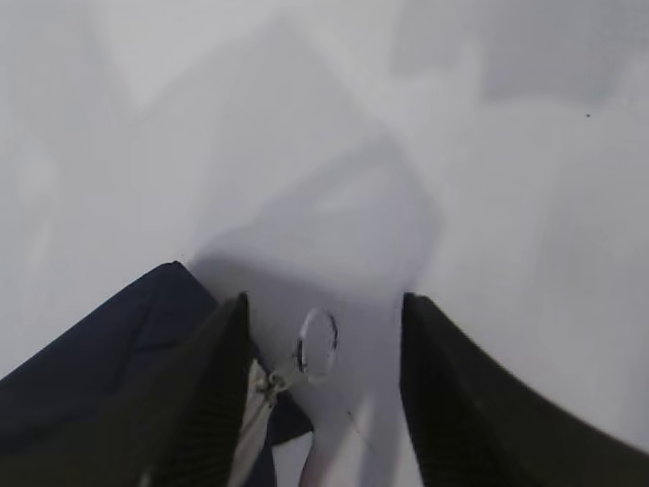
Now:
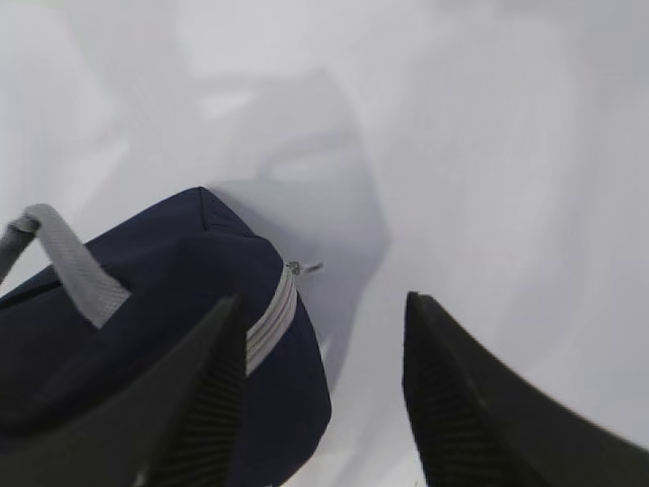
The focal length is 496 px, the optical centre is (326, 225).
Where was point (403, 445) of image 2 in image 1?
out of view
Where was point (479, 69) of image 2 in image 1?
out of view
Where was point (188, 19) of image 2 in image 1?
[127, 18]
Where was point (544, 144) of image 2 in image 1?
out of view
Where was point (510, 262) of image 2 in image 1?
out of view
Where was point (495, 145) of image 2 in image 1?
[607, 99]
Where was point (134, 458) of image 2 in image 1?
on the gripper
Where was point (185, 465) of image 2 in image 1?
on the gripper
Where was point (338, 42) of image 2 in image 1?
out of view
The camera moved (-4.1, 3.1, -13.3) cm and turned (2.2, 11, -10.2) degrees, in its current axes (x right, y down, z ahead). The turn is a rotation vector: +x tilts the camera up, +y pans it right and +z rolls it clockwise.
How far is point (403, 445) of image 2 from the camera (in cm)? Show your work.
Same point in image 1: out of view, so can't triangulate
Depth: about 34.4 cm
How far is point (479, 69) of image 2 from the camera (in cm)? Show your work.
Same point in image 1: out of view, so can't triangulate
Depth: about 35.6 cm
